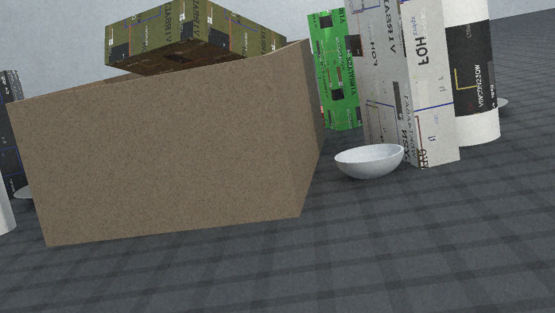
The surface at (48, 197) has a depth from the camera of 62.0 centimetres.
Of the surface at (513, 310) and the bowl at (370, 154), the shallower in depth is the surface at (513, 310).
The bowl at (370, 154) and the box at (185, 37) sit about 27.6 centimetres from each other.
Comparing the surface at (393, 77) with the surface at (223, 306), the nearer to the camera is the surface at (223, 306).
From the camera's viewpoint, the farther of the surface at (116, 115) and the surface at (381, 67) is the surface at (381, 67).
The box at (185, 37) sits 68.3 centimetres from the camera.
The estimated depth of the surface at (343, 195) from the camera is 62.3 centimetres.
